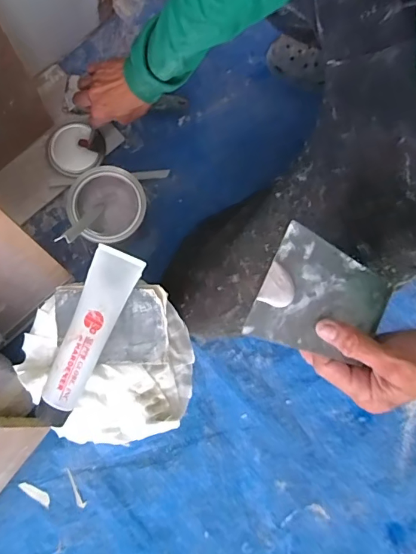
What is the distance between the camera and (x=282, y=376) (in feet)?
2.325

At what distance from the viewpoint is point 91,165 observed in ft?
2.172

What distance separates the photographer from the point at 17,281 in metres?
0.516

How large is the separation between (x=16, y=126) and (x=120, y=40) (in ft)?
0.820

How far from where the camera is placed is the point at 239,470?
688 millimetres

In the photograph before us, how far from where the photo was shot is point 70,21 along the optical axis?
24.48 inches

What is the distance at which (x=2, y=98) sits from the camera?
1.715 feet

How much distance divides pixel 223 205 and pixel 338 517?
1.542ft

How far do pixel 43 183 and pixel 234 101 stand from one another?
34.7 centimetres

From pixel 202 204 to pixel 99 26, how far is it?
35.8cm

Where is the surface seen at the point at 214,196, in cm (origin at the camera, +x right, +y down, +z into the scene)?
(0.1, -13.9, 71.0)

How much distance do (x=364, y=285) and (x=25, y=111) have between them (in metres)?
0.492

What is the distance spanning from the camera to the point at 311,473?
711 millimetres

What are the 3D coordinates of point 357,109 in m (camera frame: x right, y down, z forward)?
(0.143, -0.176, 0.463)

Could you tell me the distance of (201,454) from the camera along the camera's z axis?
679 millimetres

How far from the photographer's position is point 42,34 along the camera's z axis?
611mm

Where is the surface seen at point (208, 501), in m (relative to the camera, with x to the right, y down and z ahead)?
(-0.014, 0.309, 0.686)
